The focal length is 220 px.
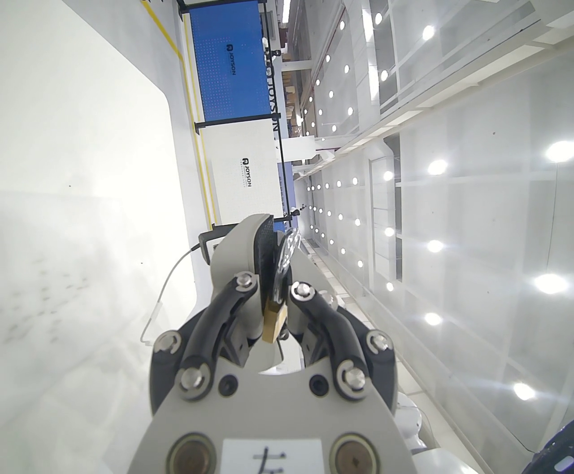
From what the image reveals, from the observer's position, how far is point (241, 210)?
3.034 metres

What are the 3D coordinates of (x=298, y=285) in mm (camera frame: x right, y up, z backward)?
(8, -21, -93)

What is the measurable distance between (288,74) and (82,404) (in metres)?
8.188

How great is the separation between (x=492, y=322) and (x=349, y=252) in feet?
12.948

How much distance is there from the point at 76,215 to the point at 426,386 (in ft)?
20.706

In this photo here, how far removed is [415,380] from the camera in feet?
15.327

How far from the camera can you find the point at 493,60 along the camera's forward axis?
2.163 meters

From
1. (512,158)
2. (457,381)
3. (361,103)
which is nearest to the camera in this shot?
(512,158)

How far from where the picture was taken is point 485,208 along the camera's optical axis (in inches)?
114.98

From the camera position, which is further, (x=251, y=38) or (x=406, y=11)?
(x=406, y=11)

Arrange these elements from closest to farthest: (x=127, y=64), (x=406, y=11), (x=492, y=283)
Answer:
(x=127, y=64), (x=492, y=283), (x=406, y=11)

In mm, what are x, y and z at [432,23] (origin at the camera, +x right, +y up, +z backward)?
(2288, 3202, -2872)

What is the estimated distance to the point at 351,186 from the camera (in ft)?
20.031

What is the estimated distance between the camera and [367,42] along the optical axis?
4.048m

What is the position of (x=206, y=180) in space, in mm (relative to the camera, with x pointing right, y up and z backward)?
(-1005, 780, -2933)

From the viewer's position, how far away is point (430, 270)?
4.049 meters

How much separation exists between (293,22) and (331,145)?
413.0 cm

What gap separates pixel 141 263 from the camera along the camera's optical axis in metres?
0.388

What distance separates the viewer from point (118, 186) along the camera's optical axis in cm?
34.4

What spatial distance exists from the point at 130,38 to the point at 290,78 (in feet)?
20.644

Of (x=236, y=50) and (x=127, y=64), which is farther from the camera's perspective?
(x=236, y=50)

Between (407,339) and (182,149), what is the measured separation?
578.7 cm

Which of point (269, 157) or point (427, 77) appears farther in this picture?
point (427, 77)
